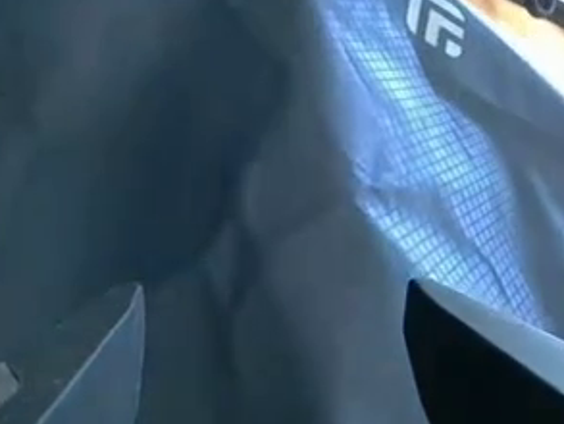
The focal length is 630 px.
- How much is the distance from the spot at (231, 110) to the spot at (256, 299)? I need it in m. Number only.
= 0.058
- Along the viewing direction, how far away is the spot at (231, 110)? I need it in m. Number only.
= 0.185
- hey which is further back, the spot at (505, 4) or the spot at (77, 357)
= spot at (505, 4)
- Distance of the spot at (60, 193) from the lens? I need it in m. Number only.
= 0.166
- How far does the spot at (97, 238) sit from the spot at (60, 193)? I need it in m. Number only.
= 0.016
- Is distance camera to the spot at (256, 299) smaller than 0.2 m? (yes/no)
= yes
- What's the range from the camera to the spot at (97, 238)? I need it in m. Number only.
= 0.166
- does the camera sit more than 0.3 m from the spot at (187, 259)
(yes/no)
= no
